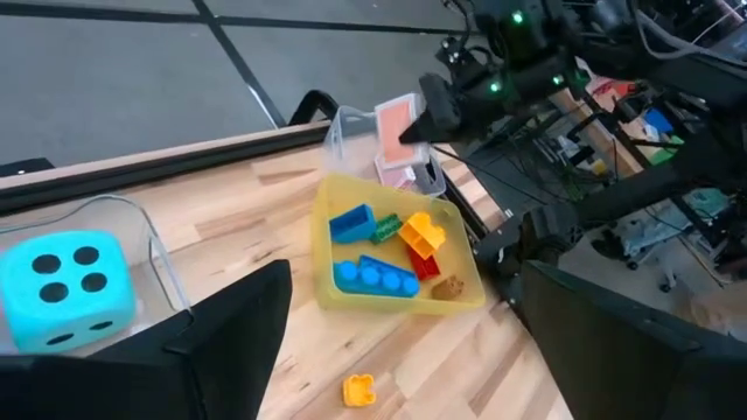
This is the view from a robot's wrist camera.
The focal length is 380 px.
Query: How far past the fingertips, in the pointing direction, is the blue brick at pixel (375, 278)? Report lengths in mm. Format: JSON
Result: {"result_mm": 338}
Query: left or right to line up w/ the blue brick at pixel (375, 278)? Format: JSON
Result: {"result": "left"}
